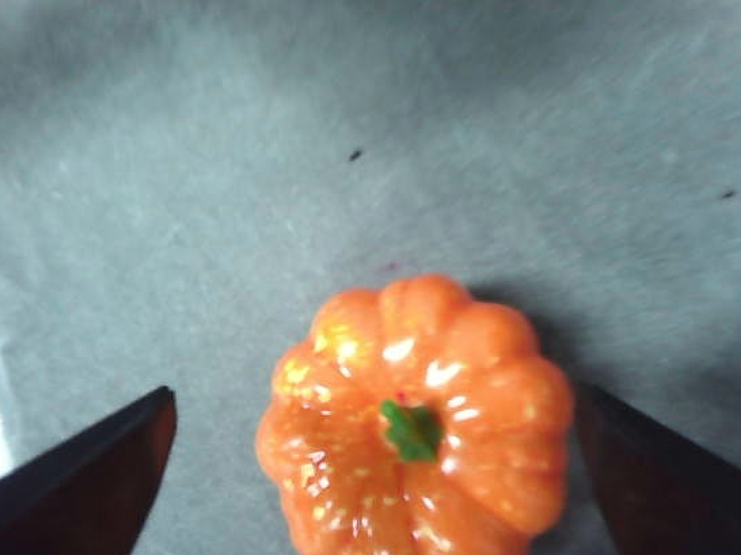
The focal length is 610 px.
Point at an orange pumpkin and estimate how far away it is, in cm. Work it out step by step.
Location: (410, 443)
Endpoints: (259, 429), (566, 429)
Apparent span = 566 - 259 = 307 px
Physical span ≈ 7.6 cm
Depth = focal length · physical span / apparent span = 610 · 7.6 / 307 = 15.1 cm
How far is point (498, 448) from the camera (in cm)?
14.1
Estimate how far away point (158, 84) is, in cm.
23.7
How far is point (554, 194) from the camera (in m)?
0.202
